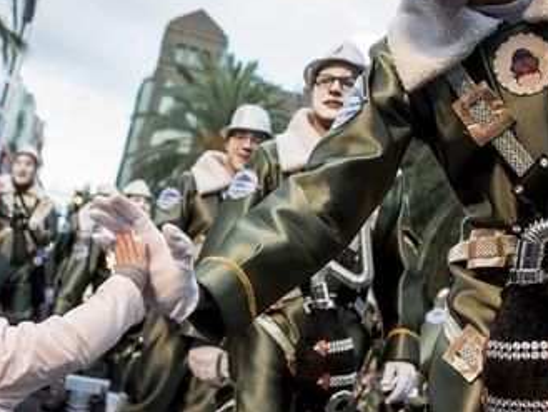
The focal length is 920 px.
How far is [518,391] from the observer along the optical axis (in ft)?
7.14

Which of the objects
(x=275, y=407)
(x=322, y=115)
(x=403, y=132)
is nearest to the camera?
(x=403, y=132)

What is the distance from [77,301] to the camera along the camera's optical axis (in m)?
7.83

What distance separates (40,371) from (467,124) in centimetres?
128

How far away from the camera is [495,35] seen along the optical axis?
2556 mm

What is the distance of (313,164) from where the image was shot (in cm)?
265

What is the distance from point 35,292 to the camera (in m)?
9.76

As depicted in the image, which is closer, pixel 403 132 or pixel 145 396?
pixel 403 132

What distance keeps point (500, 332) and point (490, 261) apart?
0.84ft

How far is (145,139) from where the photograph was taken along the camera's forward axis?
69.1 metres

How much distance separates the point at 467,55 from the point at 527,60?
16 cm

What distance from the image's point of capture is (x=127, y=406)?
5.13m

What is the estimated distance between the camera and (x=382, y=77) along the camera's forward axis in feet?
8.93

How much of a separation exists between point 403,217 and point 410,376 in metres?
0.89

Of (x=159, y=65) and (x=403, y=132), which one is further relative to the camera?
(x=159, y=65)

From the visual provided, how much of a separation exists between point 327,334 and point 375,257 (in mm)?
779

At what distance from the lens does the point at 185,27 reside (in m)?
78.9

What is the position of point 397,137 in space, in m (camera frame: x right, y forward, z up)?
(0.35, 2.70, 0.20)

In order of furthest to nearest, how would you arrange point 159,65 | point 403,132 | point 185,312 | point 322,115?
point 159,65, point 322,115, point 403,132, point 185,312

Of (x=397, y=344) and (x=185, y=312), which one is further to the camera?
(x=397, y=344)

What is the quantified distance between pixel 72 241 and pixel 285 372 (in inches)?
297

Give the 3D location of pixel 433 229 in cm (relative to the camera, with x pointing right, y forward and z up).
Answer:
(281, 1650, -41)

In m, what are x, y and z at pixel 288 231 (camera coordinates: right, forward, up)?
(0.04, 2.47, -0.07)
